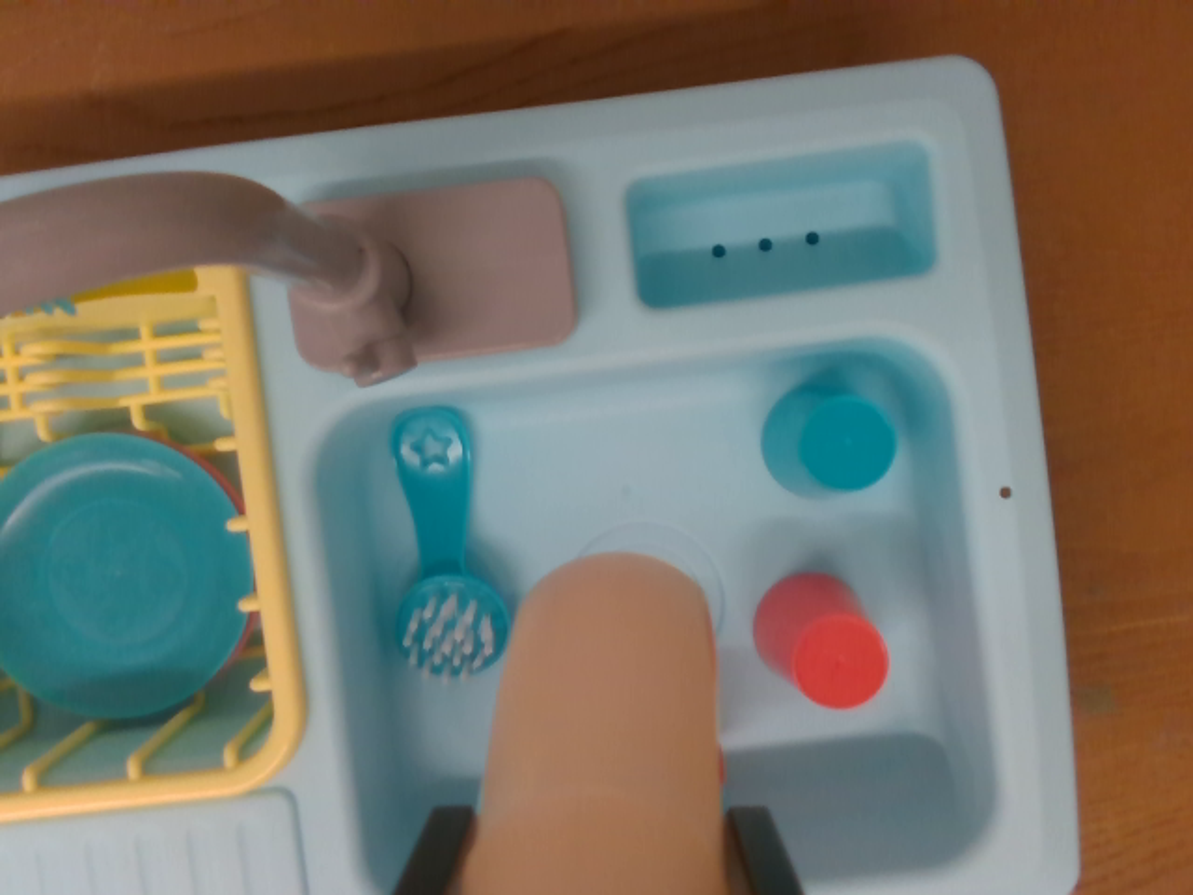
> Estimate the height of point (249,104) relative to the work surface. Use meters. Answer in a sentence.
Point (249,104) is 0.000 m above the work surface.
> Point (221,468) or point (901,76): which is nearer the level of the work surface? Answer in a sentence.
Of point (221,468) and point (901,76), point (221,468) is lower.
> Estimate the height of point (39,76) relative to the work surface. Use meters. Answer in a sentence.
Measured up from the work surface, point (39,76) is at 0.000 m.
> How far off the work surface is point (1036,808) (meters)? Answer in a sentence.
Point (1036,808) is 0.096 m above the work surface.
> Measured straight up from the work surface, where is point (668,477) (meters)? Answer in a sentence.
Measured up from the work surface, point (668,477) is at 0.041 m.
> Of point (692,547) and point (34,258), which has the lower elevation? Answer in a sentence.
Of point (692,547) and point (34,258), point (692,547) is lower.
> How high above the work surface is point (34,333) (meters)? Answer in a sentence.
Point (34,333) is 0.082 m above the work surface.
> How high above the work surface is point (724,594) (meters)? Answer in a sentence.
Measured up from the work surface, point (724,594) is at 0.042 m.
